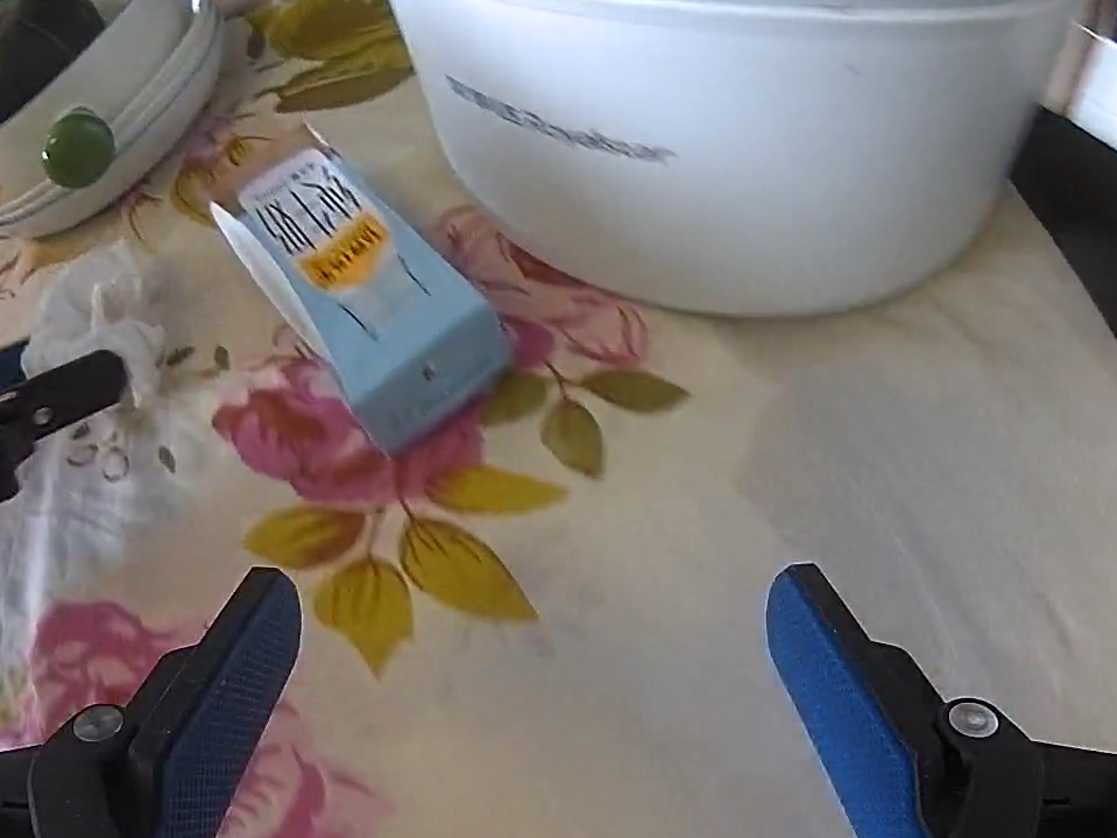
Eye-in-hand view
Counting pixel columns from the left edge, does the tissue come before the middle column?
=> yes
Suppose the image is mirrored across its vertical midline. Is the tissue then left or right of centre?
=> right
